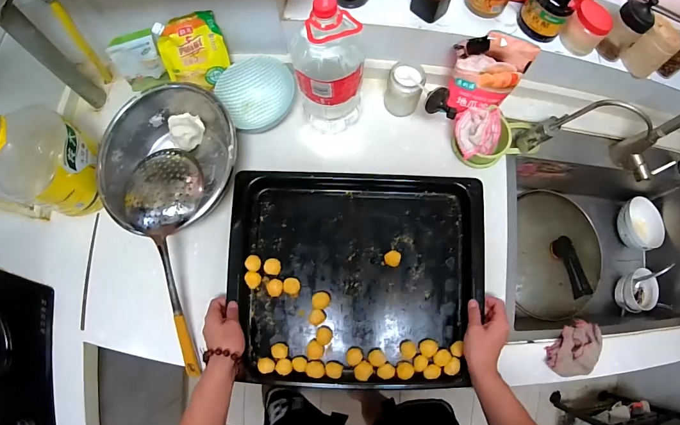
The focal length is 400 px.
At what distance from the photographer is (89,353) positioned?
689mm

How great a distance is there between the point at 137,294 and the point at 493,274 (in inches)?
26.64

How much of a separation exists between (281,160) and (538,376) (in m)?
0.633

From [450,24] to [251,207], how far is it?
1.555ft

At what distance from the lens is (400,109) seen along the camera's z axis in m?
0.703

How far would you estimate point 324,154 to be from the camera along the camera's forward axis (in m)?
0.712

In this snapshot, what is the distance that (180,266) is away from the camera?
0.695 meters

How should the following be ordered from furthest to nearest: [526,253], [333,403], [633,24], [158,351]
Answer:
[333,403], [526,253], [158,351], [633,24]

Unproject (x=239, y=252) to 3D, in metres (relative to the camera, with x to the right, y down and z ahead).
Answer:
(-0.174, 0.068, 0.663)

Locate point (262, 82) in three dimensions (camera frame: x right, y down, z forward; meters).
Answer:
(-0.150, -0.245, 0.713)

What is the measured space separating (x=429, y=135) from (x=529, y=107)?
0.771 feet

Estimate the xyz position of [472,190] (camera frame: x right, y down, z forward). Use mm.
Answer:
(233, -39, 666)

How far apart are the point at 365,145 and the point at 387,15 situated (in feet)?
0.792

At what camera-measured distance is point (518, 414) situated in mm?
450

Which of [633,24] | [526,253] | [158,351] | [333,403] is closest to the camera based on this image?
[633,24]

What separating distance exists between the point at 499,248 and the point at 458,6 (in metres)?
0.452

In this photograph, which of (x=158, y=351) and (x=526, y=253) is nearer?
(x=158, y=351)

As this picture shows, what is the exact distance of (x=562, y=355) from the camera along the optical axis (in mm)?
627

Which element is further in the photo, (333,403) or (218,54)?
(333,403)

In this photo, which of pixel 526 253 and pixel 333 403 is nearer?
pixel 526 253

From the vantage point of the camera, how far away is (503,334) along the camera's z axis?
0.571 metres

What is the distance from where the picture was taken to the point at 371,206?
685 mm

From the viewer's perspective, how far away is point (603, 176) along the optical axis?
2.662 feet
